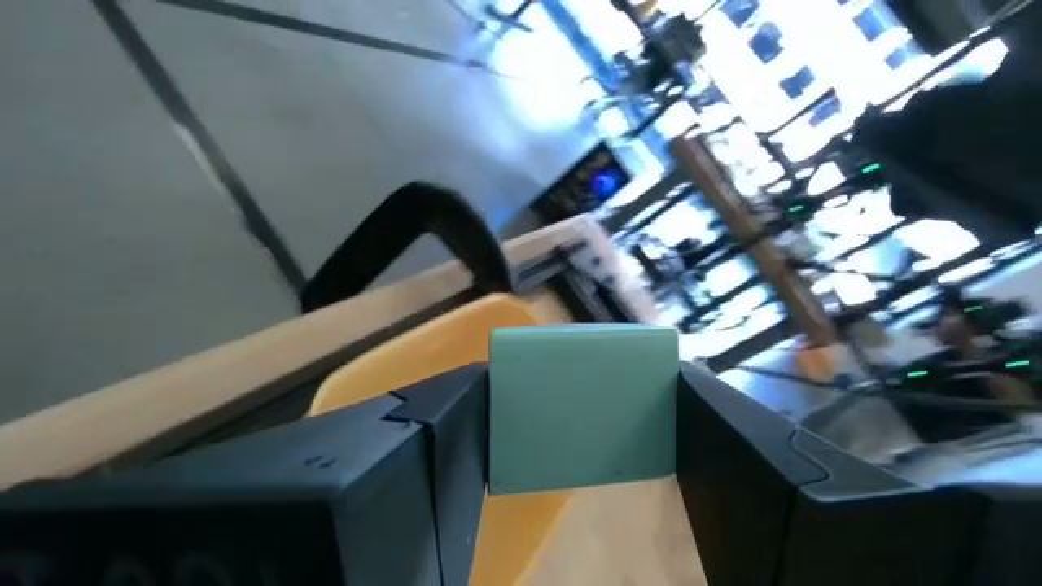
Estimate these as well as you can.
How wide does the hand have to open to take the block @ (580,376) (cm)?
3.4 cm
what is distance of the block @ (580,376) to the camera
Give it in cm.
9.5 cm
